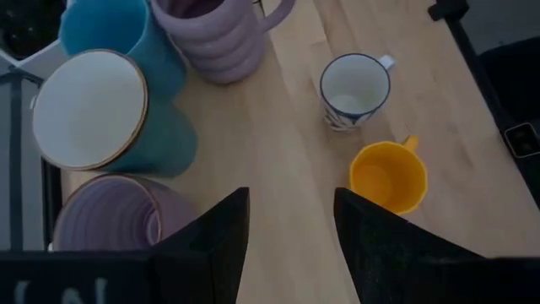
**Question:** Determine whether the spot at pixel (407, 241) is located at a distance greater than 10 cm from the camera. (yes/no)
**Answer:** No

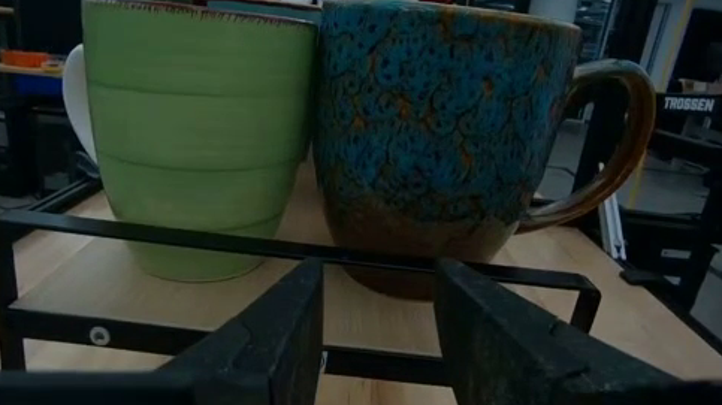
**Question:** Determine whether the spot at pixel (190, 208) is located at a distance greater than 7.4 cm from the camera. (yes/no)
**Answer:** Yes

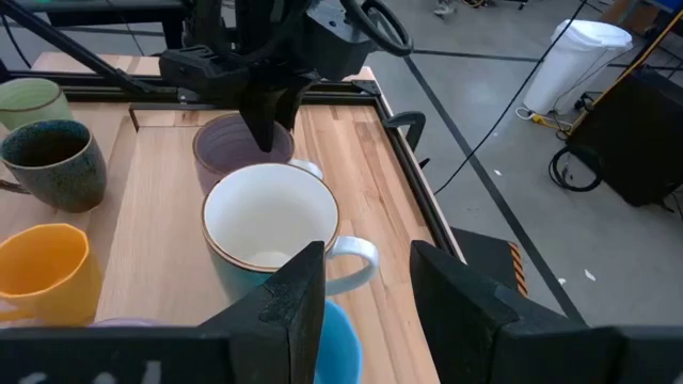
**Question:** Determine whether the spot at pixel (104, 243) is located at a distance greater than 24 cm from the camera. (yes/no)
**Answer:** Yes

